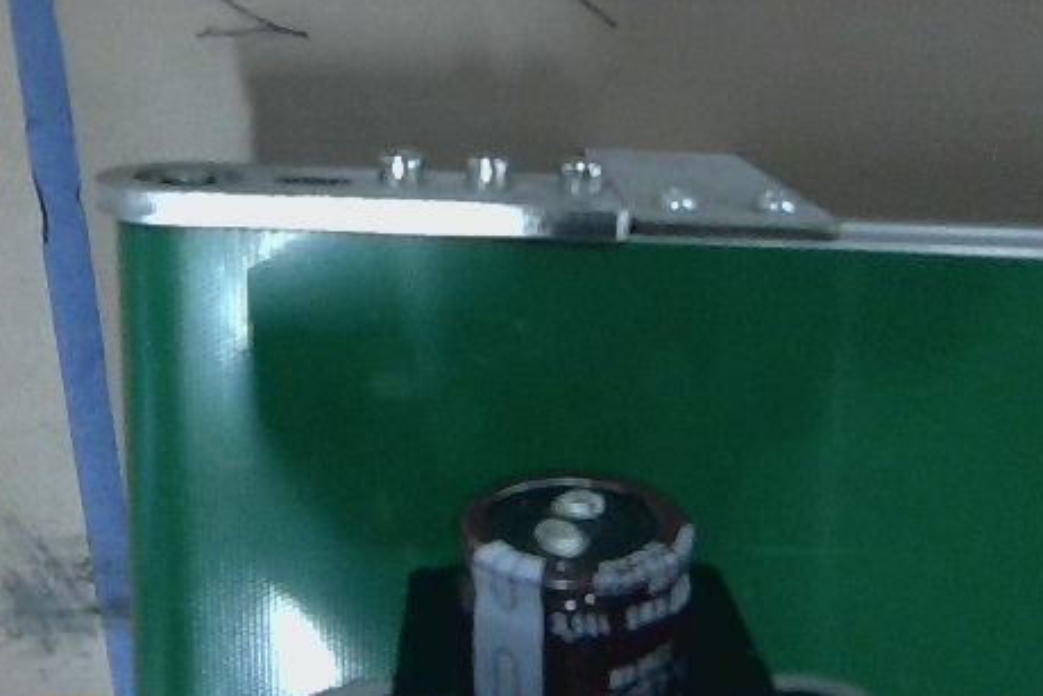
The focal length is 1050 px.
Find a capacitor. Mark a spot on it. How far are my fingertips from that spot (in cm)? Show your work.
Where the fingertips would meet: pixel (561, 631), depth ≈ 16.0 cm
Capacitor: pixel (577, 558), depth ≈ 12.9 cm
Ahead = object depth - fingertip depth = 12.9 - 16.0 = -3.1 cm
Right of the fingertips ≈ 0.0 cm
Down from the fingertips ≈ -2.1 cm
Total distance = √(ahead² + right² + down²) = √((-3.1)² + 0.0² + (-2.1)²) = 3.7 cm
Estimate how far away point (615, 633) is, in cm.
12.6
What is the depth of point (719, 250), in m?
0.161
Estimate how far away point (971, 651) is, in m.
0.177
